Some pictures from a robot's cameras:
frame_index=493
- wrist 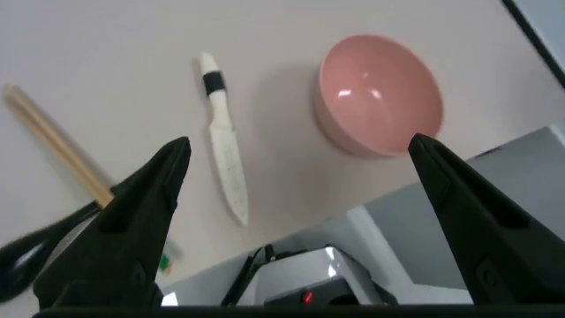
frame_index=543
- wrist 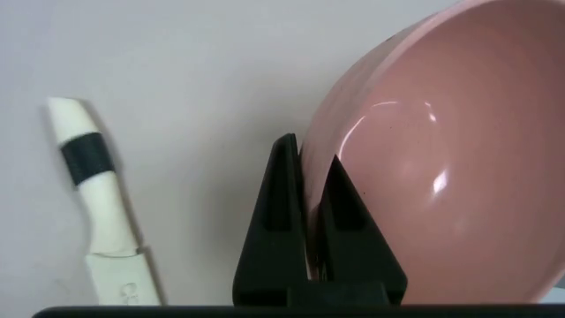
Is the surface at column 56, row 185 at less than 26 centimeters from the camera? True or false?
true
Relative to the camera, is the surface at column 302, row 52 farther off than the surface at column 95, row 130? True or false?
true
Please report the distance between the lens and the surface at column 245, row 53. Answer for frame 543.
approximately 23.0 centimeters
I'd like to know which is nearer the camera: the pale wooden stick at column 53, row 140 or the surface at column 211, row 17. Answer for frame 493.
the pale wooden stick at column 53, row 140
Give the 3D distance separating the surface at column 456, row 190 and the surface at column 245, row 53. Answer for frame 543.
approximately 17.7 centimeters
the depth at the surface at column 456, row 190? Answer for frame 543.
approximately 16.1 centimeters
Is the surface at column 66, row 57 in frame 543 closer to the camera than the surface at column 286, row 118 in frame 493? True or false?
true
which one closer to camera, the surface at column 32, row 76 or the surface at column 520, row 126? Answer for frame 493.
the surface at column 32, row 76
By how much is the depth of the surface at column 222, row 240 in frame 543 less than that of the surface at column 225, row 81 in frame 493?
16.1 centimeters
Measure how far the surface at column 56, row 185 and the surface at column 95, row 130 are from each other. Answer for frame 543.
approximately 4.1 centimeters
